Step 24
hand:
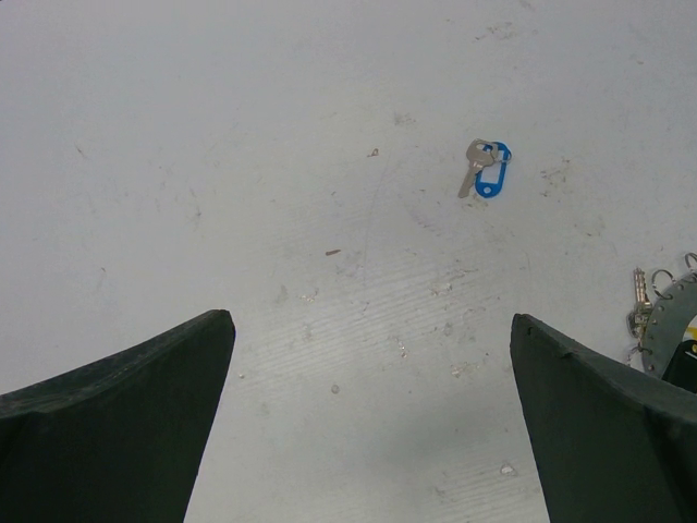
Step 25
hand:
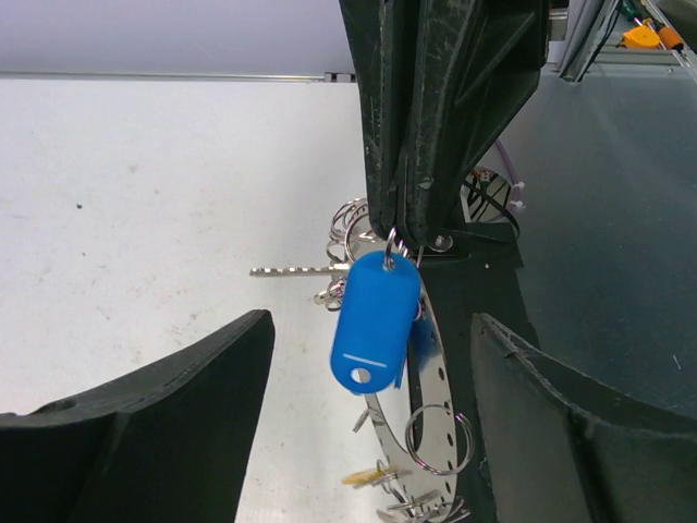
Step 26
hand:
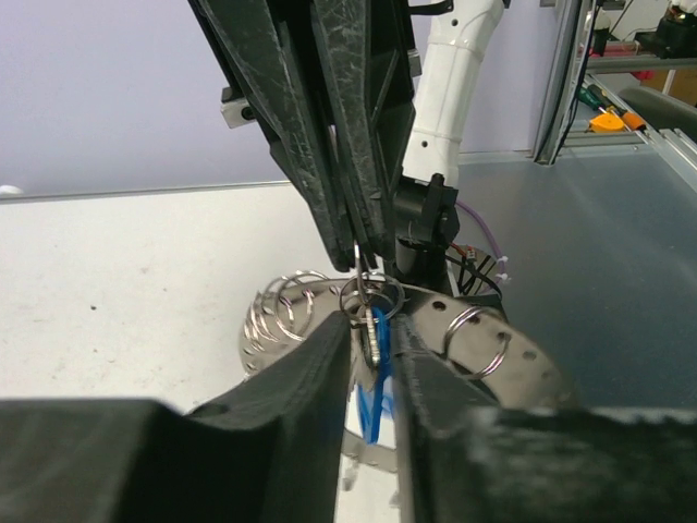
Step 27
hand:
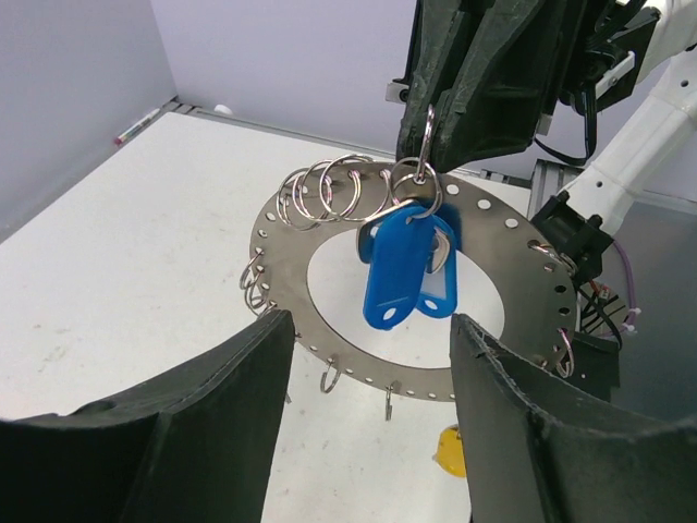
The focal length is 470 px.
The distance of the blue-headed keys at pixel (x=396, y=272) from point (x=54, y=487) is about 12 cm.
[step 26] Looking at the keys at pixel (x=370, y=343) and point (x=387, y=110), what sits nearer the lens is the keys at pixel (x=370, y=343).
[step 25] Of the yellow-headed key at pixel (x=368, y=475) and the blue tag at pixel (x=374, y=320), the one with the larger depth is the yellow-headed key.
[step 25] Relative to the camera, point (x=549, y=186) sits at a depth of 58 cm.
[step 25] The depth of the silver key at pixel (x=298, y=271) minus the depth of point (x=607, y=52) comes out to -27 cm.
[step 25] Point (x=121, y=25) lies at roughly 72 cm from the camera.
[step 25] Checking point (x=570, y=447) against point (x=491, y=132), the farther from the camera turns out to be point (x=491, y=132).
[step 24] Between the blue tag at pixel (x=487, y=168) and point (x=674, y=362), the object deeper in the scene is the blue tag at pixel (x=487, y=168).
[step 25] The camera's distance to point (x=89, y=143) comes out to 63 cm.
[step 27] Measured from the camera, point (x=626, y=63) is 29 cm away.
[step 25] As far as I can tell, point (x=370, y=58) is 13 cm from the camera.
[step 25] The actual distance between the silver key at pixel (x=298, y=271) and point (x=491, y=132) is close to 37 cm.
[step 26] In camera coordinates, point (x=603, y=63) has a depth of 112 cm.
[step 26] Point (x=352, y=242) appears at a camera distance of 13 cm.
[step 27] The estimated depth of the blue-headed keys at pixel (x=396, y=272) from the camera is 16 cm.
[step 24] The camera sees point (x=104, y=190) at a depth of 44 cm.
